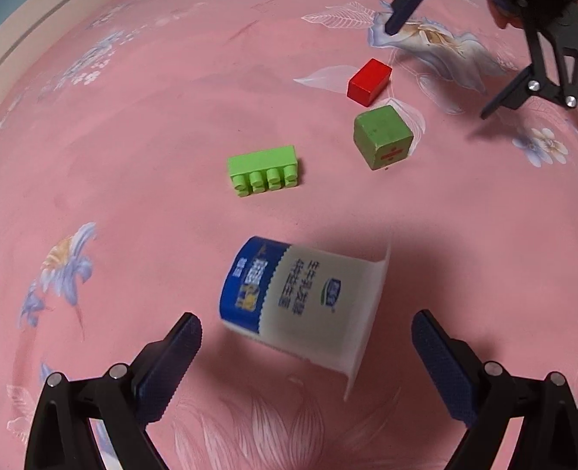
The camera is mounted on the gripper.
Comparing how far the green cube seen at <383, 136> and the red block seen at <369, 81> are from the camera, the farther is the red block.
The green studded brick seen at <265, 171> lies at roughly 16 centimetres from the camera.
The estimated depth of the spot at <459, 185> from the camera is 15 centimetres.
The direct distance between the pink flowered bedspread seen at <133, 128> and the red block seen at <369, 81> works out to 22 centimetres.
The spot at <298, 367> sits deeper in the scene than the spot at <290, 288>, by 3 centimetres.
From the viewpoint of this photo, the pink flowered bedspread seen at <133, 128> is 21 centimetres away.
